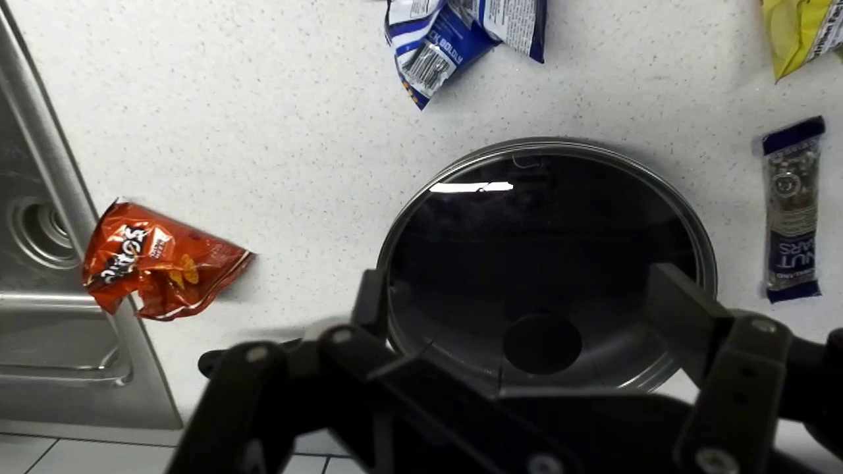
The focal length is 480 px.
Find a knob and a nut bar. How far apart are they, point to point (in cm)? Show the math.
Knob: at (541, 343), depth ~ 36.0 cm
Nut bar: at (792, 218), depth ~ 39.0 cm
Difference across the image ~ 23.1 cm
Depth difference = 39.0 - 36.0 = 3.0 cm
Total distance = sqrt(difference across the image**2 + depth difference**2) = sqrt(23.1**2 + 3.0**2) = 23.3 cm
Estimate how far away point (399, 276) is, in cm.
44.6
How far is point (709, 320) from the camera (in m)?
0.119
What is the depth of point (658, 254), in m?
0.434
